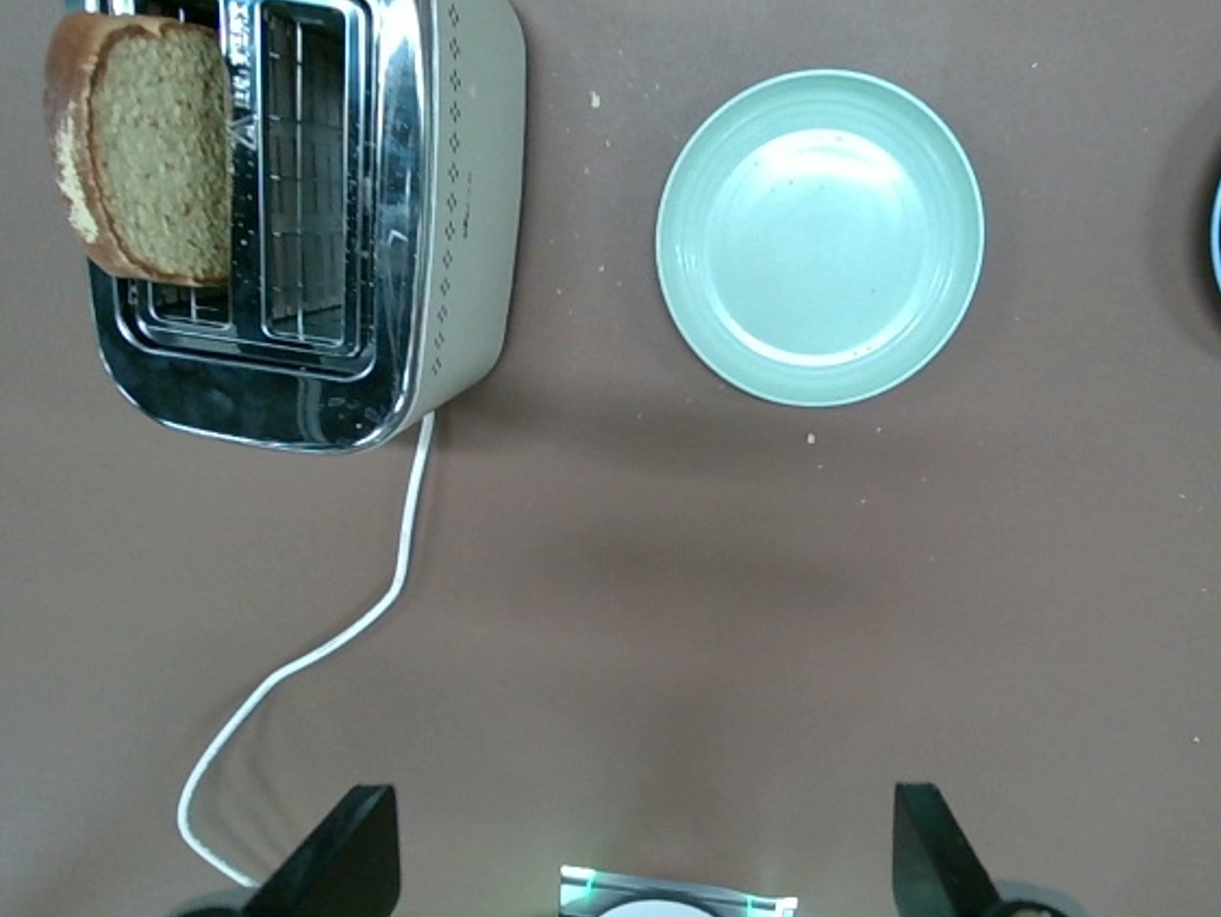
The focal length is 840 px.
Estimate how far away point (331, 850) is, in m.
0.125
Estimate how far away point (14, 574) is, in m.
0.629
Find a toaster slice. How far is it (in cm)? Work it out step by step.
Position in the image: (150, 146)
Opposite edges: (139, 16), (139, 279)
Apparent span = 279 - 16 = 263 px
True span ≈ 10.0 cm
Depth = focal length × true span / apparent span = 840 × 10.0 / 263 = 31.9 cm
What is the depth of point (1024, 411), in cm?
56.1
